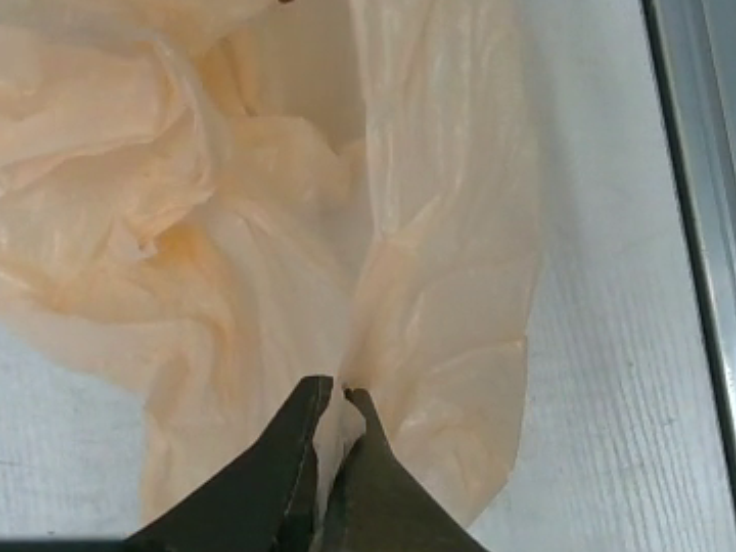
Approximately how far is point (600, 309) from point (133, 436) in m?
0.193

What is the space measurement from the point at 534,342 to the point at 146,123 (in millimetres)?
174

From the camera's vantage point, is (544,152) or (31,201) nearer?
(31,201)

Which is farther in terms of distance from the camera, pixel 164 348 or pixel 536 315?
pixel 536 315

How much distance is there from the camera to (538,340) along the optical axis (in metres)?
0.313

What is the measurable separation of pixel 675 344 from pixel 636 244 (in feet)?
0.136

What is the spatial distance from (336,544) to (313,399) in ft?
0.185

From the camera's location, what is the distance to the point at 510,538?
1.001ft

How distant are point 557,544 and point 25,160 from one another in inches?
9.03

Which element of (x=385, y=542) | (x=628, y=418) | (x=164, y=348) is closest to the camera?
(x=385, y=542)

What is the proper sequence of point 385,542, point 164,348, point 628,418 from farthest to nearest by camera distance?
point 628,418 > point 164,348 > point 385,542

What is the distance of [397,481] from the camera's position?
9.6cm

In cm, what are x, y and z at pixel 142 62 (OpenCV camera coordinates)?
(-5.8, -5.4, 20.7)

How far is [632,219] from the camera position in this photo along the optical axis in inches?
12.40

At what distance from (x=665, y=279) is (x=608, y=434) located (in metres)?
0.064

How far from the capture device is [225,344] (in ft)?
0.685

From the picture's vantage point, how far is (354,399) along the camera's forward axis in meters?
0.134

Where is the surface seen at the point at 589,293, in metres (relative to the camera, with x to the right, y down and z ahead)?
(0.086, 0.007, 0.313)

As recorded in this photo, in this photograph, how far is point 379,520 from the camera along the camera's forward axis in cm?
8.3

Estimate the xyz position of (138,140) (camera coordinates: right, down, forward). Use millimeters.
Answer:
(-60, -35, 209)

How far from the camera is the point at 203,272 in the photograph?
21.5 cm

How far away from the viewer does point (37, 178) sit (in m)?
0.212

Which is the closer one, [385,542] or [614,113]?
[385,542]
